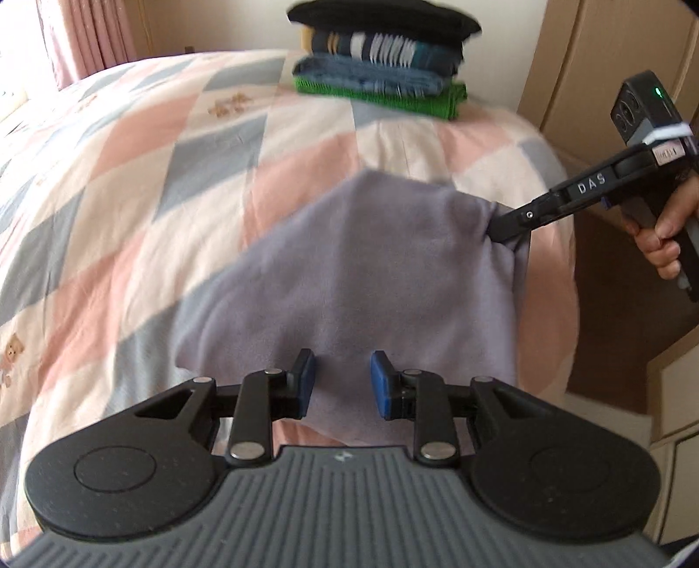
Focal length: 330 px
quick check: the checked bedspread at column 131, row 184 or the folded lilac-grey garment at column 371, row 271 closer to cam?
the folded lilac-grey garment

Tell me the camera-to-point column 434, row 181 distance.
36.5 centimetres

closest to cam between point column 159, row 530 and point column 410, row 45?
point column 159, row 530

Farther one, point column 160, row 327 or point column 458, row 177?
point column 458, row 177

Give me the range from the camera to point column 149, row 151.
37.1 centimetres

